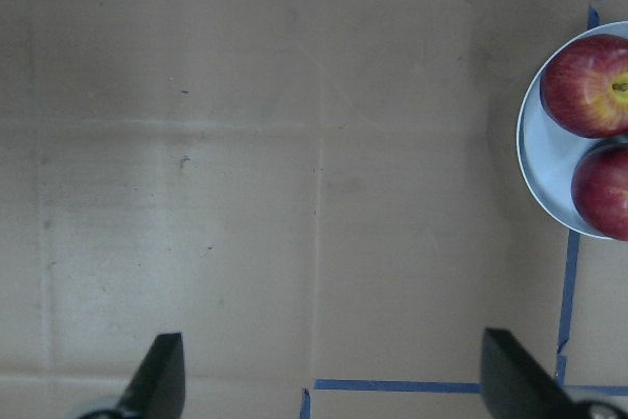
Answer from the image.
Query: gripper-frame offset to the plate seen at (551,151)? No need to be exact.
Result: Right: 0.21 m, up: 0.05 m and forward: 0.27 m.
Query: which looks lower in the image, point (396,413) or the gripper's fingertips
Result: Point (396,413).
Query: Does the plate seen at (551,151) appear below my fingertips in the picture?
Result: No.
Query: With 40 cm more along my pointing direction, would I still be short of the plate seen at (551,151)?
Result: No.
